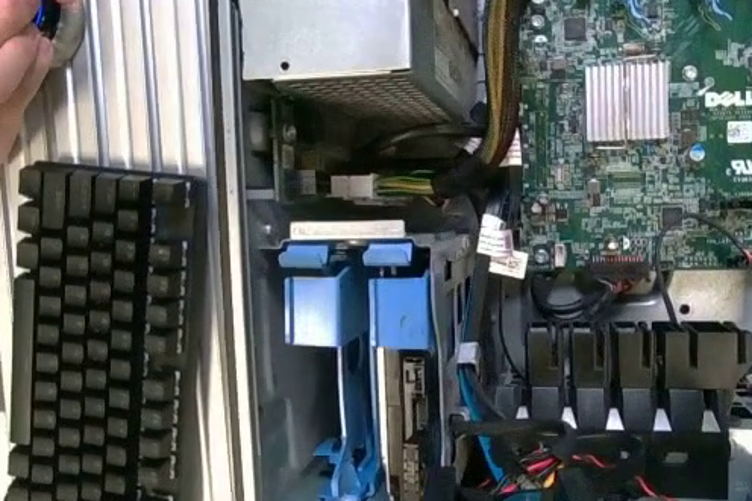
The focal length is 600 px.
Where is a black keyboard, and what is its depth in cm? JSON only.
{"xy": [105, 346], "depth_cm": 37.7}
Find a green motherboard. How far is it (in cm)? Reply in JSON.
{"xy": [731, 43], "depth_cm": 31.5}
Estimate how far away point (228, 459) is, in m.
0.412
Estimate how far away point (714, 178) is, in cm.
32.2
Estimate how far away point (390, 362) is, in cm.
22.4
